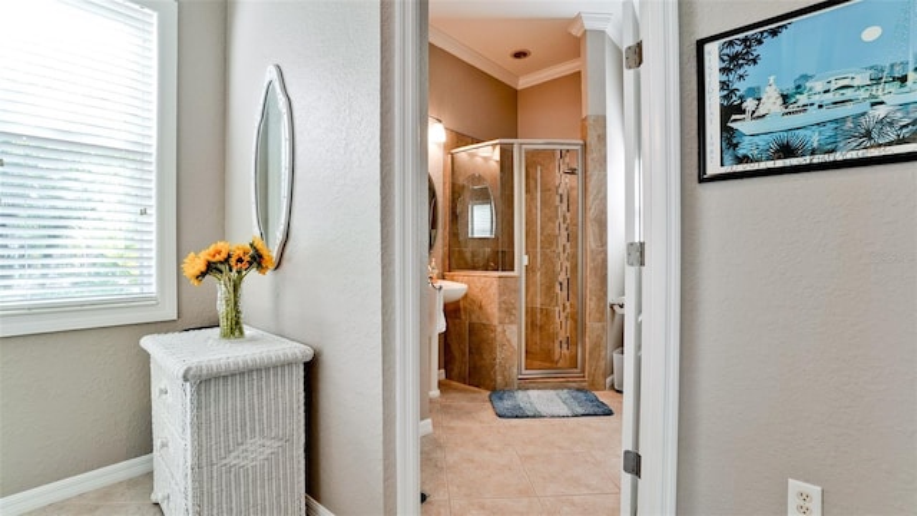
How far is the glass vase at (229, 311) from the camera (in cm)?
193.2
